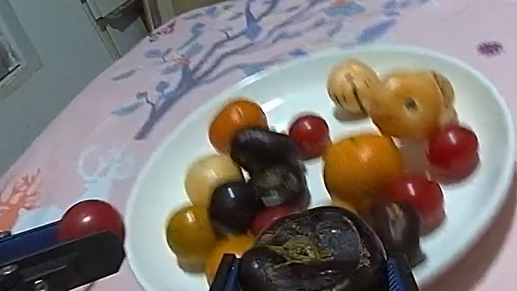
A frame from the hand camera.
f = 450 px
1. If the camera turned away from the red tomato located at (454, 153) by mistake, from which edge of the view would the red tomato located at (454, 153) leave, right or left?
right
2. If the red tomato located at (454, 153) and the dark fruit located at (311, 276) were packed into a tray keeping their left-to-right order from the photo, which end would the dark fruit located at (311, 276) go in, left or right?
left
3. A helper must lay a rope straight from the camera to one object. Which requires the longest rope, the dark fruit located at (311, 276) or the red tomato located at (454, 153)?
the red tomato
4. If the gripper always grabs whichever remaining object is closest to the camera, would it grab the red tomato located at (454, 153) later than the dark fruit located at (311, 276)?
yes
